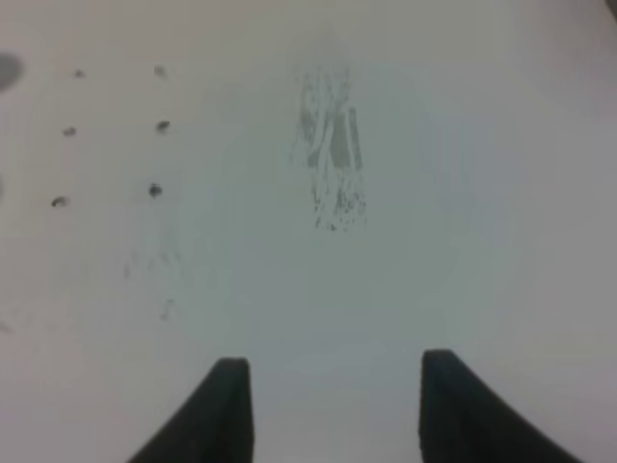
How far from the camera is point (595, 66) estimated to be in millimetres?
495

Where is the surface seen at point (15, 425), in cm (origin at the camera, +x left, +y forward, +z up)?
(17.5, 35.3, -11.5)

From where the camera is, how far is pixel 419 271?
0.393 m

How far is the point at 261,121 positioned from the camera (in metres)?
0.479

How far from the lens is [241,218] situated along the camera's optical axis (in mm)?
425

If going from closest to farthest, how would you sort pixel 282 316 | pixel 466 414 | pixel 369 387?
pixel 466 414 → pixel 369 387 → pixel 282 316

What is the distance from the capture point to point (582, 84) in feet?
1.588

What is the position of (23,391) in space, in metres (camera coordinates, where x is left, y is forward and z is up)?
(0.175, 0.364, -0.096)

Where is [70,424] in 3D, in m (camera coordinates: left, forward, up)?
(0.141, 0.351, -0.113)

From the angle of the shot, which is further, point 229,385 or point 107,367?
point 107,367

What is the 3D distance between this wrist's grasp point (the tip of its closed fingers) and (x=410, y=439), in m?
0.240

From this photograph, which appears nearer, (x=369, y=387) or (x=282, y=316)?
(x=369, y=387)

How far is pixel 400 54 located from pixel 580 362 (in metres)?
0.297

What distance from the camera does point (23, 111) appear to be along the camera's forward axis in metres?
0.501

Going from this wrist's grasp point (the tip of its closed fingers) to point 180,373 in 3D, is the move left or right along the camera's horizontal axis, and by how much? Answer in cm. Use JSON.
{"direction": "left", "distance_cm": 8.3}

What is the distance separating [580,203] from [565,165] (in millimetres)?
35

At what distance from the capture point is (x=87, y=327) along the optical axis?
38.5 cm

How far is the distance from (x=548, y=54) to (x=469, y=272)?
9.27 inches

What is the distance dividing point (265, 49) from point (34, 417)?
352 mm

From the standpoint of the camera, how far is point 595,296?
0.379 meters

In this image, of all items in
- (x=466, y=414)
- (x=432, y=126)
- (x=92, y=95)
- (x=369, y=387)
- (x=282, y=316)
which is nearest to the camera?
(x=466, y=414)

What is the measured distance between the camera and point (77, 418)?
353mm

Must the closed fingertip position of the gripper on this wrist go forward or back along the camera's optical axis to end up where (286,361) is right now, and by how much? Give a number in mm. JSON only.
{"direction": "forward", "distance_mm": 245}

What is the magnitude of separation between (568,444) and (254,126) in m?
0.316

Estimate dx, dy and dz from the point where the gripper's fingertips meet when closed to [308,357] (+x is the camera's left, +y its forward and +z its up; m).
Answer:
(0.004, 0.245, -0.046)

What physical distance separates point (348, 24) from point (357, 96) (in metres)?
0.096

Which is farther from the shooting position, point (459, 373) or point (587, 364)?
point (587, 364)
